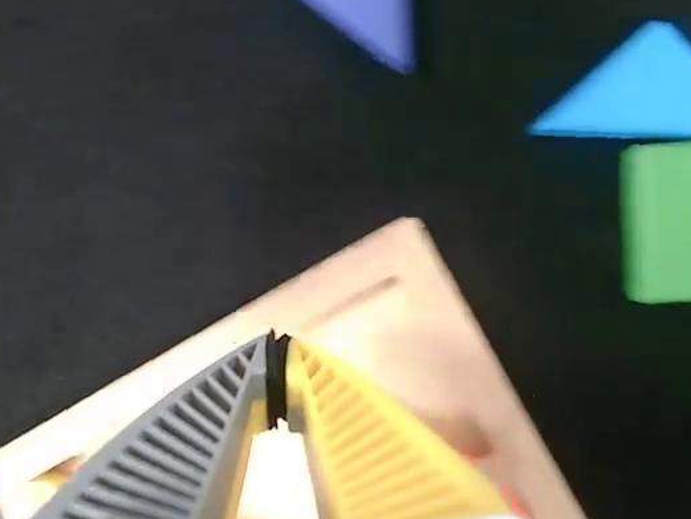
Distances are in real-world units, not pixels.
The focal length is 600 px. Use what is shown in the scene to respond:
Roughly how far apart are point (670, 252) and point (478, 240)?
0.041 meters

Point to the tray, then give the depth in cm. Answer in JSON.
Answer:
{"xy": [417, 294], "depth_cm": 14.5}

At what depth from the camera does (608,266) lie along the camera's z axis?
14.6cm

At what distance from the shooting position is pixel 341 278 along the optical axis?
0.478 ft

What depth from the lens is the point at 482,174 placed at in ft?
0.482

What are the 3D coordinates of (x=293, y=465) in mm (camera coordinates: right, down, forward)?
(-13, 51, 149)

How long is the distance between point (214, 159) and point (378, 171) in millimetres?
41

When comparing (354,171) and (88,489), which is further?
(354,171)

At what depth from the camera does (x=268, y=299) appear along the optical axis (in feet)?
0.479

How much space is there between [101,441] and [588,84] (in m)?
0.145

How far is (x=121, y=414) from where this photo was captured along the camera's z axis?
0.492ft

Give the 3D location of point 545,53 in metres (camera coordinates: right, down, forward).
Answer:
(0.047, -0.048, 0.145)

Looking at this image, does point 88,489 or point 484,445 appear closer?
point 88,489

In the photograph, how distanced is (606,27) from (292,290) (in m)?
0.095

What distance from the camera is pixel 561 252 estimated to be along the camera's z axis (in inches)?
5.77

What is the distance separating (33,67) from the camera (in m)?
0.151

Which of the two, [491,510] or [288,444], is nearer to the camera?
[491,510]

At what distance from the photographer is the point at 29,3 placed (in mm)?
151
